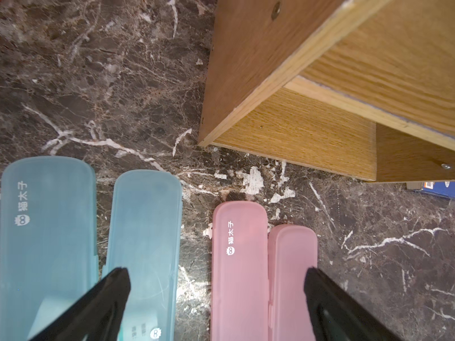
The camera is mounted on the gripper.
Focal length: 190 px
Should the jaws be shifted right to match up with the teal case at x=147, y=199?
A) Yes
B) No
-> B)
whats the distance gripper tips -> the pink case at x=240, y=218
A) 33.6 centimetres
B) 7.1 centimetres
C) 15.5 centimetres
D) 73.2 centimetres
-> C)
Along the gripper's forward direction, how far do the fingertips have left to the teal case at x=147, y=199?
A) 6.9 centimetres
B) 4.1 centimetres
C) 11.6 centimetres
D) 19.5 centimetres
-> C)
